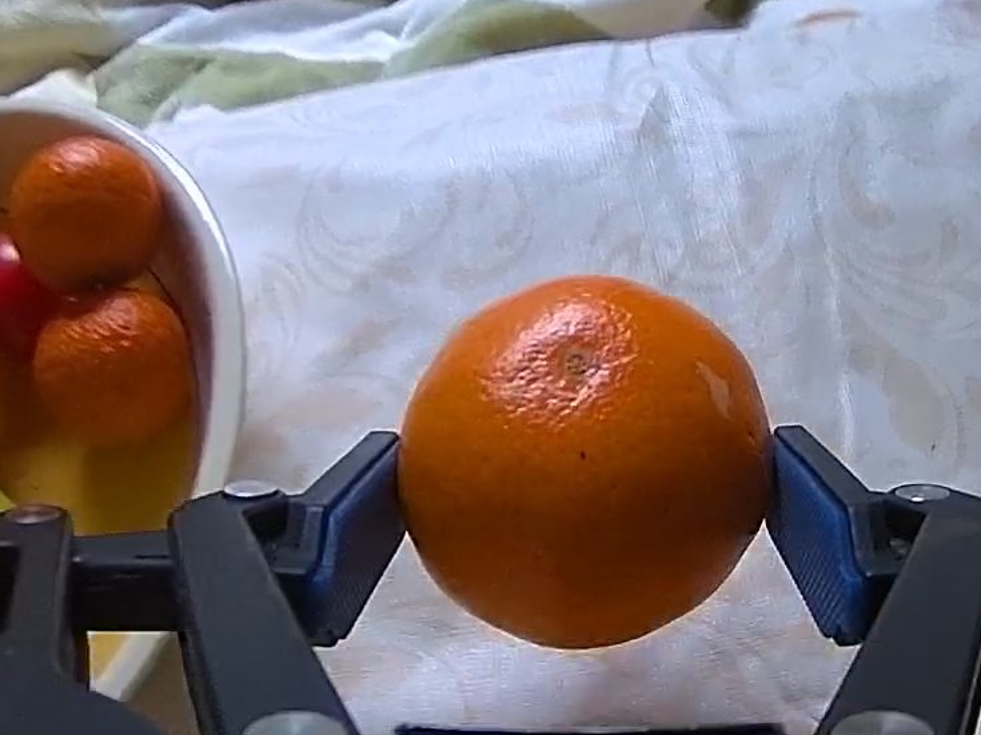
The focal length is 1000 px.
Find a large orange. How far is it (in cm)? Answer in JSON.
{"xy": [583, 482], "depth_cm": 12.1}
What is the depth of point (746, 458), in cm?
13.0
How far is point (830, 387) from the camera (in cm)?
20.7
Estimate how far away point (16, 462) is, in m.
0.197
